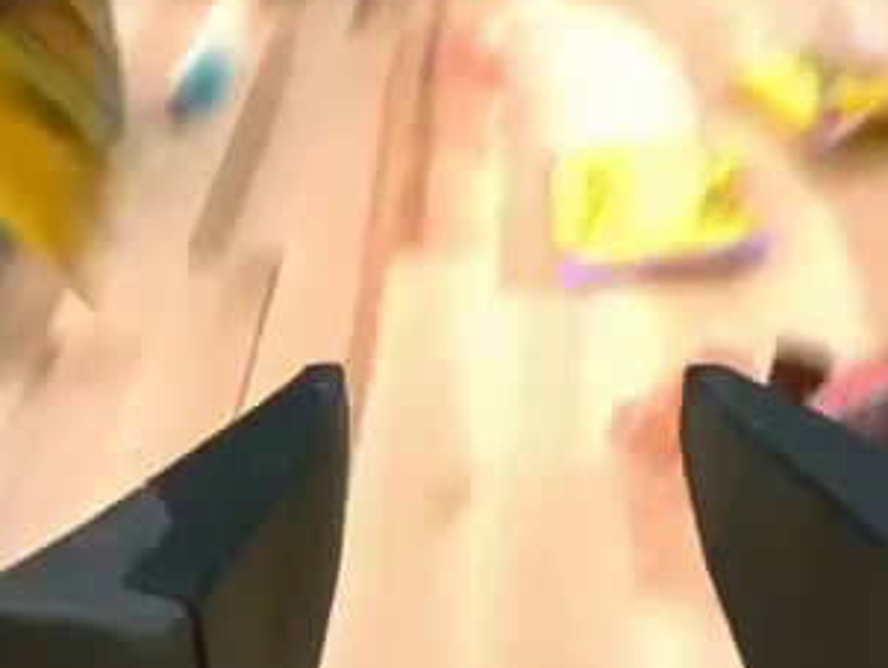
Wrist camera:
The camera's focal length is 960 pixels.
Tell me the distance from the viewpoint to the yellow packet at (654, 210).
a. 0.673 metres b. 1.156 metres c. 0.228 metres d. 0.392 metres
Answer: d
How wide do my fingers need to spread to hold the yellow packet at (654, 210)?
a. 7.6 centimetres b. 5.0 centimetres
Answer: a
